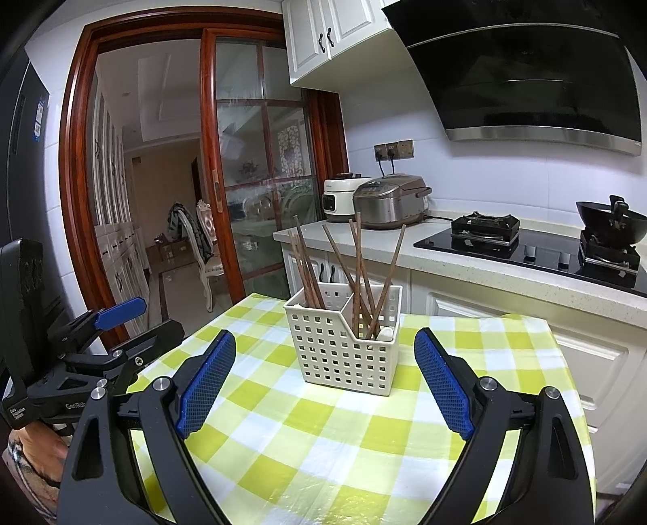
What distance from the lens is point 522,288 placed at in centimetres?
41.2

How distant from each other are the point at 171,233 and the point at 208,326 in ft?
6.362

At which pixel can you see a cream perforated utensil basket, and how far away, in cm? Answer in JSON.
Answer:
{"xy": [343, 347], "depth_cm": 32.0}

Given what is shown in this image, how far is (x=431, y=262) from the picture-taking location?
59.3 centimetres

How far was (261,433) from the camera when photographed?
28.5cm

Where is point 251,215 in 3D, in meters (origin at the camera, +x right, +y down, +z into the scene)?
(-0.412, -0.290, 1.331)

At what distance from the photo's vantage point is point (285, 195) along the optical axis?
1451 millimetres

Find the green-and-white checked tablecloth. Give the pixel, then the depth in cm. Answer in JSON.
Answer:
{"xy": [323, 444], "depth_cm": 26.2}

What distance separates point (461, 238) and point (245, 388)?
2.381 feet

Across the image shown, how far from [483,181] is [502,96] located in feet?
1.354

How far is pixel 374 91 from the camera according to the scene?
3.777ft

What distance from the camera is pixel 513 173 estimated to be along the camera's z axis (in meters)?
0.766

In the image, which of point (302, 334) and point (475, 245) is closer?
point (302, 334)

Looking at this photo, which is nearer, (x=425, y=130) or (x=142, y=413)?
(x=142, y=413)

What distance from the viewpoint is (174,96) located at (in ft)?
8.581

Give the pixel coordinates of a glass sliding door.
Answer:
[250, 181]

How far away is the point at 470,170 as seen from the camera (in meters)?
0.927

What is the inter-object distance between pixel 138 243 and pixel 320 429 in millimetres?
4820

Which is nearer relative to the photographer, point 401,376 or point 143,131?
point 401,376

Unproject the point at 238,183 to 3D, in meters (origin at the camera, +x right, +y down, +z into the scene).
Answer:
(-0.468, -0.451, 1.243)
